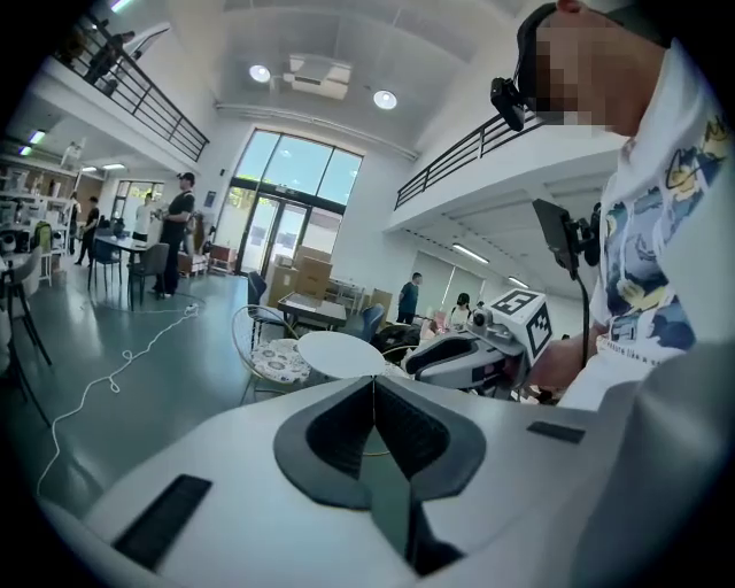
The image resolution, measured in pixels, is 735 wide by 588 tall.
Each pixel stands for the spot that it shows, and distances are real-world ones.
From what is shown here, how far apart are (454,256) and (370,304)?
11.322 ft

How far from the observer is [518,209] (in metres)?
1.92

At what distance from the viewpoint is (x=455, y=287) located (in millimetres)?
6028

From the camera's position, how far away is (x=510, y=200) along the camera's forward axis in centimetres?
183.2

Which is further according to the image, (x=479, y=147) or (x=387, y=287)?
(x=387, y=287)

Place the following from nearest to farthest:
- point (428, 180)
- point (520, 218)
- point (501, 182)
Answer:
point (501, 182) → point (520, 218) → point (428, 180)

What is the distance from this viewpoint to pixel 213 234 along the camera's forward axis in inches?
148.90

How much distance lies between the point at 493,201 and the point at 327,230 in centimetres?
417.4

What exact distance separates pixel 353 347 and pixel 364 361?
15.0cm

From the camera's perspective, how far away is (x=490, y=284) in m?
6.02

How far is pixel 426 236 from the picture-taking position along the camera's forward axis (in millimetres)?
5093

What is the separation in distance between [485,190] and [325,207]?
421.7 cm

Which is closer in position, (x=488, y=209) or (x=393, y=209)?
(x=488, y=209)

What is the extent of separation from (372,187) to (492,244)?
3598 millimetres

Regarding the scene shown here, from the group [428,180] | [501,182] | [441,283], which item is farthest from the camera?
[441,283]

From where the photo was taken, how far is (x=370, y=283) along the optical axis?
5162 millimetres

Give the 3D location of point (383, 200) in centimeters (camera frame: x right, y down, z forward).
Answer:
(38.7, -278.9, 479.9)

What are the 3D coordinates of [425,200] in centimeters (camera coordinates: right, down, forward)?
(101.4, -171.3, 287.5)

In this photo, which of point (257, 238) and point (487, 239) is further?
point (257, 238)

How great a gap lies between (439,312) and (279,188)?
6.12 metres

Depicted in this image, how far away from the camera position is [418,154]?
4.23m

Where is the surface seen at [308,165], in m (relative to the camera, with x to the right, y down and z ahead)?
(-1.807, -3.763, 4.270)

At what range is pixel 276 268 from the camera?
2889 mm
